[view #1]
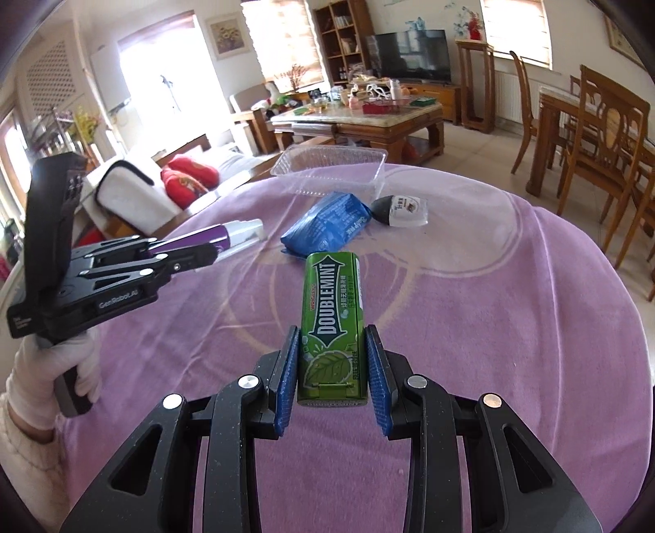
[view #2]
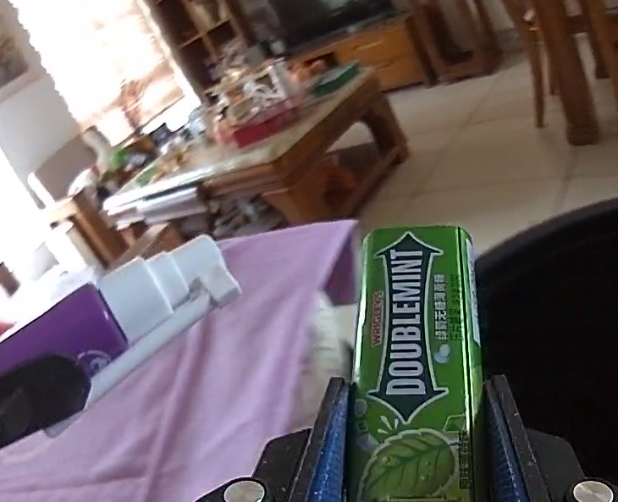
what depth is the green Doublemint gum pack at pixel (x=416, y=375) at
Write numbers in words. Eleven centimetres
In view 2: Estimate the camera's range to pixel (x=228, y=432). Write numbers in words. Twenty-six centimetres
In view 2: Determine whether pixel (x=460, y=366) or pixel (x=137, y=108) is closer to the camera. Pixel (x=460, y=366)
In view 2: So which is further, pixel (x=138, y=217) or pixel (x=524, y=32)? Pixel (x=138, y=217)
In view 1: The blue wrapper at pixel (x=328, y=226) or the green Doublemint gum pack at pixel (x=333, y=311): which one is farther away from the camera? The blue wrapper
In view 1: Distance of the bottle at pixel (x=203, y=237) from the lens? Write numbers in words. Eighteen centimetres
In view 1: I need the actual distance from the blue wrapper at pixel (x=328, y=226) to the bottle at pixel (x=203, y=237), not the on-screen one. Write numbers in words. Ten centimetres
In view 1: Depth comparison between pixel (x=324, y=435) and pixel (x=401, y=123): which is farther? Pixel (x=401, y=123)
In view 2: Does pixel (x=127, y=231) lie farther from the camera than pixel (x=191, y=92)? No
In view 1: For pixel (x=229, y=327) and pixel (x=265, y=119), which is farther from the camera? Pixel (x=265, y=119)
